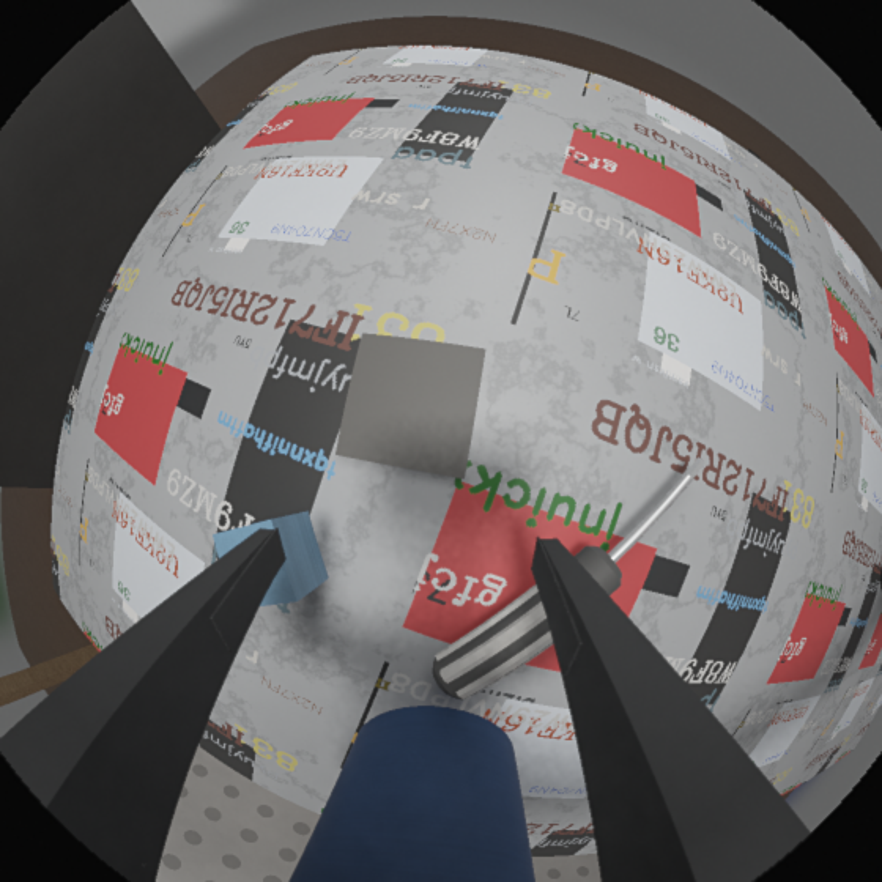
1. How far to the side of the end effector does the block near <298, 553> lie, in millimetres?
Left 42 millimetres.
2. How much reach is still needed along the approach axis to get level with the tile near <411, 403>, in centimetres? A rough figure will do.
6 centimetres.
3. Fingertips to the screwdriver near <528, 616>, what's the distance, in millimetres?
52 millimetres.
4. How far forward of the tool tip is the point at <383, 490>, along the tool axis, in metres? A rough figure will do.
0.04 metres.
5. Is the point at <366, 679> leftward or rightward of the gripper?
Left.
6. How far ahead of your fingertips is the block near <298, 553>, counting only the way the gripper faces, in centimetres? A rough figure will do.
2 centimetres.
